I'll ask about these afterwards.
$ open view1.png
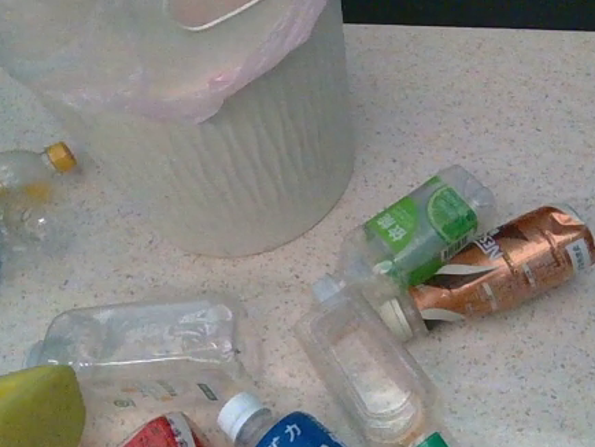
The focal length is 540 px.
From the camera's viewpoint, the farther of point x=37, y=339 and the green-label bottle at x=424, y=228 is point x=37, y=339.
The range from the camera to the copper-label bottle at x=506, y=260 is 14.8 in.
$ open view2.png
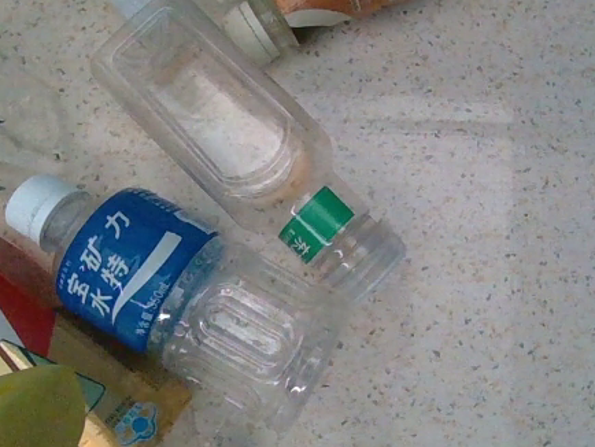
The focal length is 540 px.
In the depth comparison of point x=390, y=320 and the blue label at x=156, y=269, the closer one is the blue label at x=156, y=269.
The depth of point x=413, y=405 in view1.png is 13.3 in.
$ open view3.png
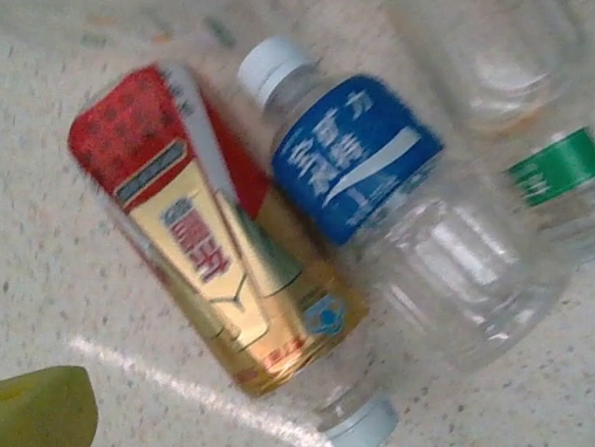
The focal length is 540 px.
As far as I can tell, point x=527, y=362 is 9.7 in from the camera.
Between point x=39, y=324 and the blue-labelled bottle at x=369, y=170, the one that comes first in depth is the blue-labelled bottle at x=369, y=170.
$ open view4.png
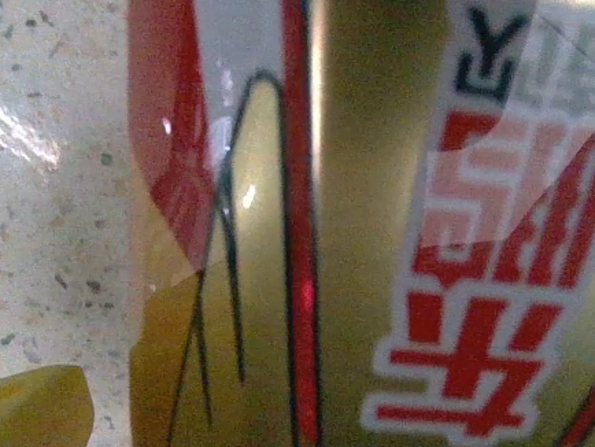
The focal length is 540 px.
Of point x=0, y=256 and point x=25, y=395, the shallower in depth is point x=25, y=395.
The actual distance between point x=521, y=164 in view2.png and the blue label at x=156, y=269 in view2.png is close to 7.6 in.
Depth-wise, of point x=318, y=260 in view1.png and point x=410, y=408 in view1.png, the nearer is point x=410, y=408 in view1.png.
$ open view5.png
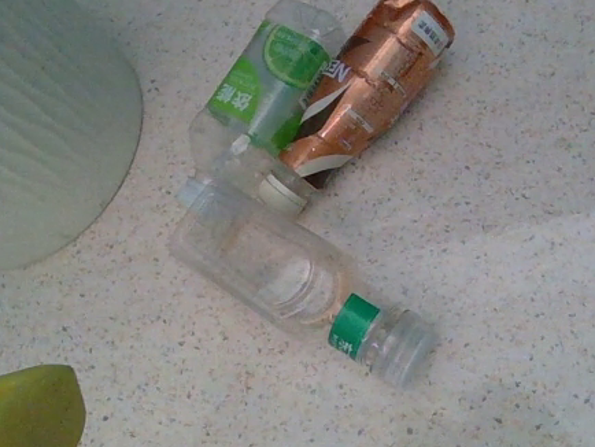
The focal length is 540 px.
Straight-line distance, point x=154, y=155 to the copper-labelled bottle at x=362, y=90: 7.3 in.
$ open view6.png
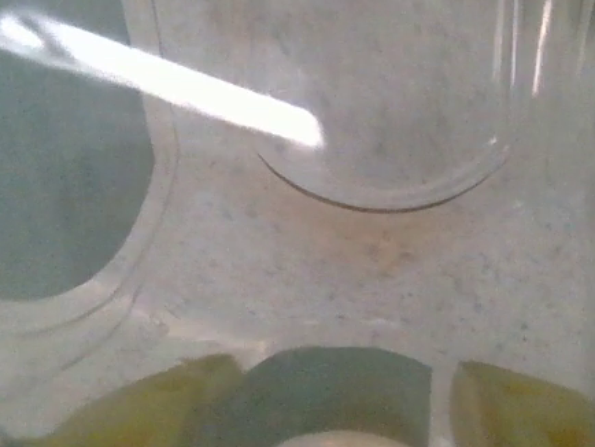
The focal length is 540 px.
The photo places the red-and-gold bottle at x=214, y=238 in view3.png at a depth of 8.3 in.
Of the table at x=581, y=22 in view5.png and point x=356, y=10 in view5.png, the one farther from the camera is point x=356, y=10 in view5.png.
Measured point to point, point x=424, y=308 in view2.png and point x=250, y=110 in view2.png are 5.3 in apart.
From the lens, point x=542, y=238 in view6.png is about 7.3 in away.
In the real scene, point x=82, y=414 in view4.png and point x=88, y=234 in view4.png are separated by 1.3 in, point to point.
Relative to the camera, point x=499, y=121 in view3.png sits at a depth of 8.0 in.
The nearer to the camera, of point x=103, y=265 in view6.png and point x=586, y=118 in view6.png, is point x=586, y=118 in view6.png.
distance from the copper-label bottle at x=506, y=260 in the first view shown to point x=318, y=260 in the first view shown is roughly 6.5 in
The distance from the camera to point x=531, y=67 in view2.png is 11.1 in.
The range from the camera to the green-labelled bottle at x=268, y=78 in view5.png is 13.7 in.
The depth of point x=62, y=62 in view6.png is 8.3 in.
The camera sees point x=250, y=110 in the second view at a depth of 9.2 in.
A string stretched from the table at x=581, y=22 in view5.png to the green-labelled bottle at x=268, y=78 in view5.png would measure 8.6 in.
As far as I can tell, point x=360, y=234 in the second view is 9.3 in from the camera.
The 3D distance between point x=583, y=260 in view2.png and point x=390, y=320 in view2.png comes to 4.2 in.
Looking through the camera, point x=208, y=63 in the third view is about 11.1 in away.
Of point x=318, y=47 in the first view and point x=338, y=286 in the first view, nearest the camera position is point x=318, y=47 in the first view.
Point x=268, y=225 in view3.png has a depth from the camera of 8.4 in.
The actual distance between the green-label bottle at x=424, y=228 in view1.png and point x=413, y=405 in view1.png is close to 5.2 in.
